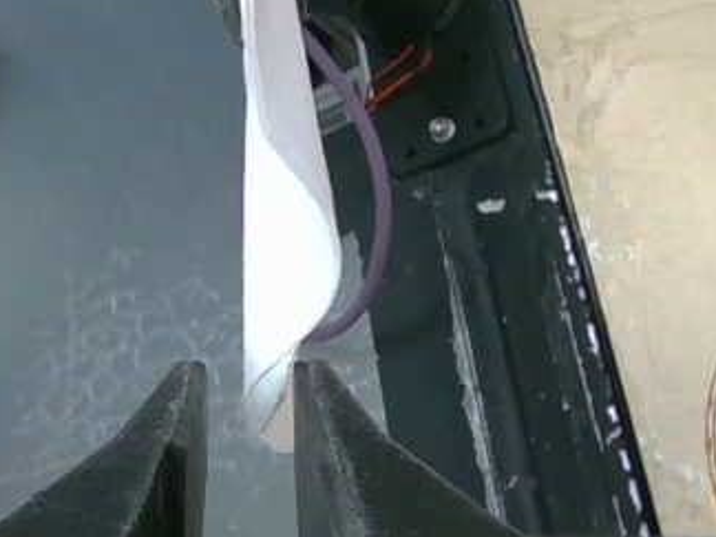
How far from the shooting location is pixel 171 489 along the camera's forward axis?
0.100 metres

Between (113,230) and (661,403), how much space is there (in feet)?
1.218

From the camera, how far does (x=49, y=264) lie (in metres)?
0.663

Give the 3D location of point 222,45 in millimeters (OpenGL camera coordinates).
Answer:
(-91, 147, -628)

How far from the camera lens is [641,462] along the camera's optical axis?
1.375 feet

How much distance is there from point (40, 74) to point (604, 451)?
1.734 ft

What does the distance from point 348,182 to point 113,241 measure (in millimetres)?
185

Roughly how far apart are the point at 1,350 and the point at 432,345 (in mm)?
347

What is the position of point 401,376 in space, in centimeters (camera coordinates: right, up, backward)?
(2.0, -5.4, -48.4)

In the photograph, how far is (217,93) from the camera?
2.023 ft

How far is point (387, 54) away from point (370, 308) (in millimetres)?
143

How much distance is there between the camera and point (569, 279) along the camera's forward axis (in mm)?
457

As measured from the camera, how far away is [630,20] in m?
0.483

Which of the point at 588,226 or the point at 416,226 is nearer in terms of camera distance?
the point at 588,226

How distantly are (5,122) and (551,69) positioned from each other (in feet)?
1.487

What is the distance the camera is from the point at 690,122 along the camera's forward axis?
0.452 meters

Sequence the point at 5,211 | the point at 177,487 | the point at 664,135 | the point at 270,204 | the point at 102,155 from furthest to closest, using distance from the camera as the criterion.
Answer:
the point at 5,211
the point at 102,155
the point at 664,135
the point at 270,204
the point at 177,487

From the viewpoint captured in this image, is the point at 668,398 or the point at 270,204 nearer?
the point at 270,204

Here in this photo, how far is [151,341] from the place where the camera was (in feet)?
1.927

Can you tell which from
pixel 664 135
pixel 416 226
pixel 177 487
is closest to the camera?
pixel 177 487

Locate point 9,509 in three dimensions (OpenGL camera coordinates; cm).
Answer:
(-23.2, -16.0, -61.5)

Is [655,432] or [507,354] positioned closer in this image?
[655,432]

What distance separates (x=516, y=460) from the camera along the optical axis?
0.444m
